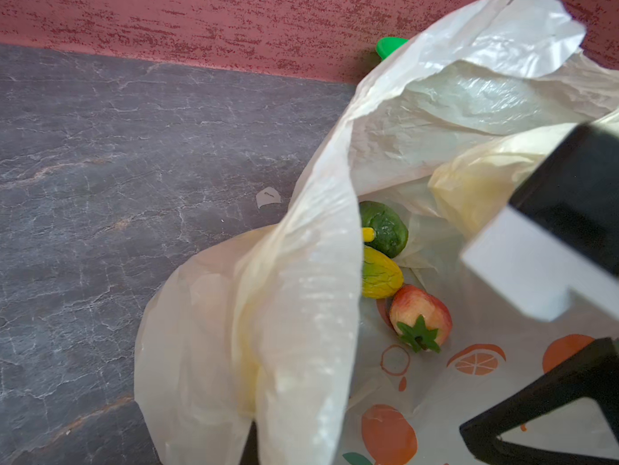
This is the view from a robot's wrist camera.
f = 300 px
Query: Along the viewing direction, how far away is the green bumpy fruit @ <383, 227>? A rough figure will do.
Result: Close to 0.35 meters.
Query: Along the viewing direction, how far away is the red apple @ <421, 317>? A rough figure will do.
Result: Close to 0.30 meters.
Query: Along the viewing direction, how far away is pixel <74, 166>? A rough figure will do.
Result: Close to 0.33 meters.
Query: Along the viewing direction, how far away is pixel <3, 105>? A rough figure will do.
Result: Close to 0.35 meters.
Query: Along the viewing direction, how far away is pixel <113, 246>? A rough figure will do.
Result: Close to 0.28 meters.
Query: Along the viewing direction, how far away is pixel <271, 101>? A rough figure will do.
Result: Close to 0.54 meters.
